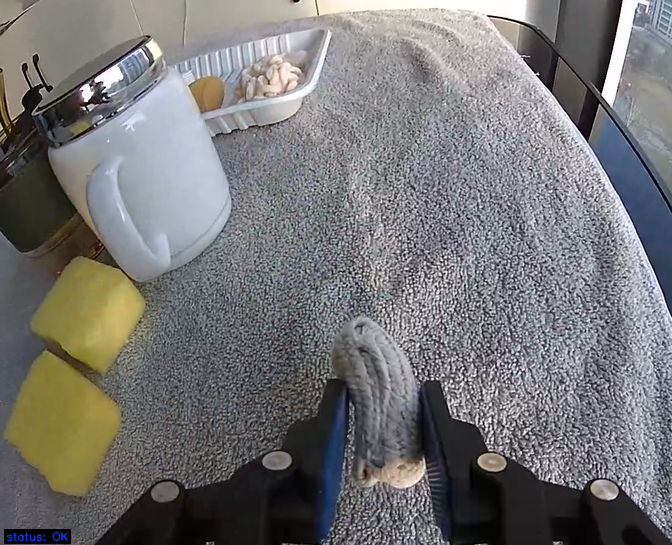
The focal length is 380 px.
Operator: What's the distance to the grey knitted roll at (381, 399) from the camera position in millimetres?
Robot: Around 104 mm.
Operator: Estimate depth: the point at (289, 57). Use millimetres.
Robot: Around 325 mm.
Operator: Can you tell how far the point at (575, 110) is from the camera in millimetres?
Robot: Around 271 mm.
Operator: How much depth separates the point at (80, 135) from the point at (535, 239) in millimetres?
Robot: Around 38 mm.
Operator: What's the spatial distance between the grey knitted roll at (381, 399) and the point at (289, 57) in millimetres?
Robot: Around 337 mm.
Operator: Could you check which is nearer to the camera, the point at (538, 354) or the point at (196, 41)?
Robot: The point at (538, 354).
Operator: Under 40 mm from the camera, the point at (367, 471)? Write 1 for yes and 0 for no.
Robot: 0
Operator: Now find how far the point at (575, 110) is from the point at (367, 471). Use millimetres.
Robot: Around 342 mm.
